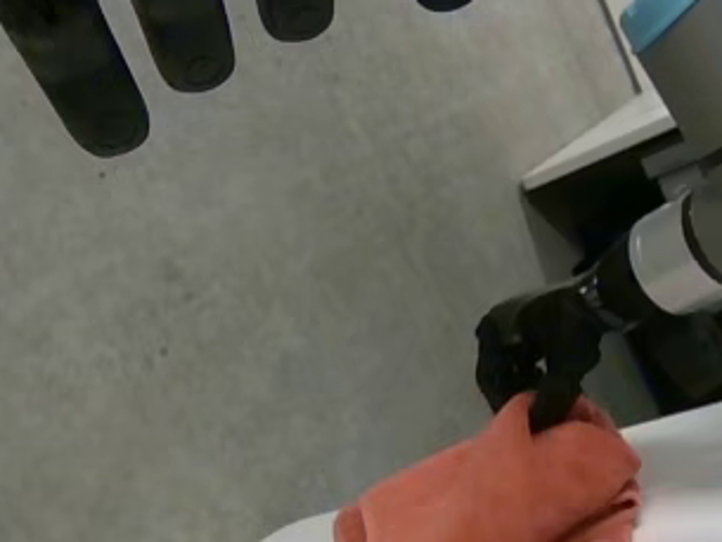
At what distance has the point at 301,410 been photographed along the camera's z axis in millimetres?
1050

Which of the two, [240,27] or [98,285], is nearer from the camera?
[98,285]

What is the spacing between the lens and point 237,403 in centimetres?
97.4

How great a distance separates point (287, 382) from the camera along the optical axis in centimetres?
105.0

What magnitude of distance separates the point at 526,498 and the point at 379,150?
2.896 ft

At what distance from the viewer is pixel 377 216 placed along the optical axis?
1313mm

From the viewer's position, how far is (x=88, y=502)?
2.609ft

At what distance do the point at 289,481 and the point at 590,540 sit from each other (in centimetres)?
50.1

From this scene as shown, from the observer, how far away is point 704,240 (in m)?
0.48

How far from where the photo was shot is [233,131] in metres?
1.13

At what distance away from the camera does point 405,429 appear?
1.20 m

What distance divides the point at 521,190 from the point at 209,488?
1.03 m

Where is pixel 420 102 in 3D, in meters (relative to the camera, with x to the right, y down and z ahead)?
(0.099, -0.269, 1.535)

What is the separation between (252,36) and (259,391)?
471 mm

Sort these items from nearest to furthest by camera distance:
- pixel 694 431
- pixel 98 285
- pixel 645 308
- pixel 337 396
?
pixel 645 308, pixel 694 431, pixel 98 285, pixel 337 396

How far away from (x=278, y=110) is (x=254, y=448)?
454mm

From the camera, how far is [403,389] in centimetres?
122.5

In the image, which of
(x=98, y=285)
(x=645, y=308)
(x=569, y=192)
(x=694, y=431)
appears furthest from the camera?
(x=569, y=192)

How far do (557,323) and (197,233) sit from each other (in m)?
0.54

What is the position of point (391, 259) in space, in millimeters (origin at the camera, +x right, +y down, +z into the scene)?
(45, -15, 1310)

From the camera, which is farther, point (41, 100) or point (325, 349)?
point (325, 349)

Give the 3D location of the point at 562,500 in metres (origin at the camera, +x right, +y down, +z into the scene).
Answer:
(0.123, 0.141, 0.549)

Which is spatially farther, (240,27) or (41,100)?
(240,27)
